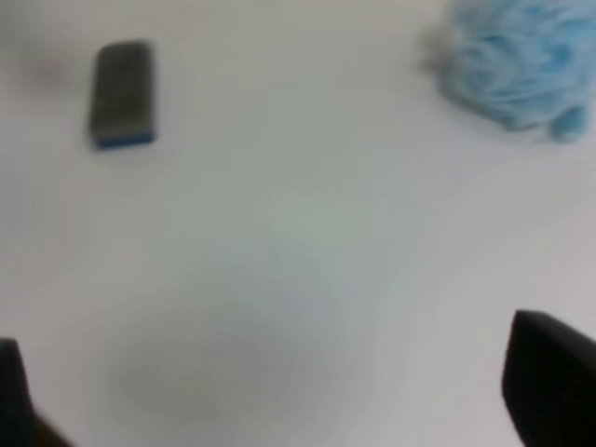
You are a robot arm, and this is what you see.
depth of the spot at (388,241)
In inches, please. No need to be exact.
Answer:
Estimated at 17 inches.
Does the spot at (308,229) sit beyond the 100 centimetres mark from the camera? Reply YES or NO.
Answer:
NO
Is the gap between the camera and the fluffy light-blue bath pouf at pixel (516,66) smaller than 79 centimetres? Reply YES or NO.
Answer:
YES
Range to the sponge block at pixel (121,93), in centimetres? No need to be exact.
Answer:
Its depth is about 52 centimetres.
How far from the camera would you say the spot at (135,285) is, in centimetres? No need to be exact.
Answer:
It's 42 centimetres away.
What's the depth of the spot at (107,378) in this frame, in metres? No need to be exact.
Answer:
The depth is 0.39 metres.
